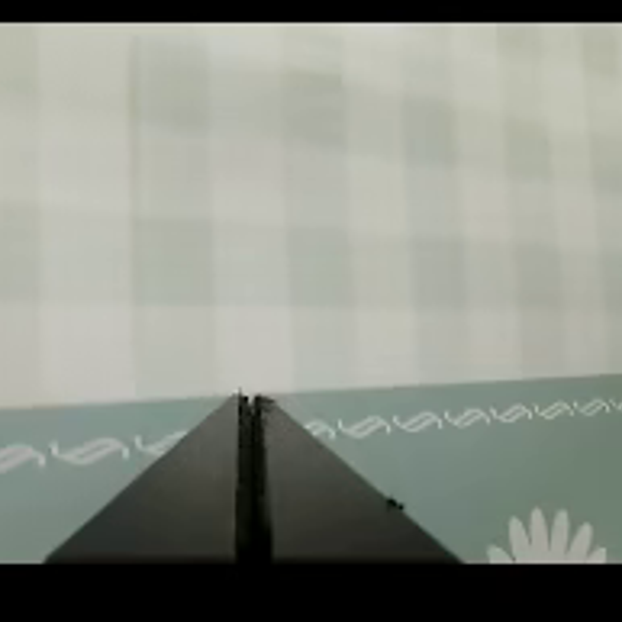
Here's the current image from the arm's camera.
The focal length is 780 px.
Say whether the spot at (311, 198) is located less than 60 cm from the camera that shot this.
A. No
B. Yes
B
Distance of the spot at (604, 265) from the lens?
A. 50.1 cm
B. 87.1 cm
A
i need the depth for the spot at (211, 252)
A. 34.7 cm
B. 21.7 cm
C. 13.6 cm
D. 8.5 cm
A
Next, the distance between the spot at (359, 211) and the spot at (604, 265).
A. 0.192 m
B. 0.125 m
A
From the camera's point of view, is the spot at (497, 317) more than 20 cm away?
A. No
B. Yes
B
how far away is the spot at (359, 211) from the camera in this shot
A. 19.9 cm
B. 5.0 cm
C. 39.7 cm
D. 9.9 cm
C
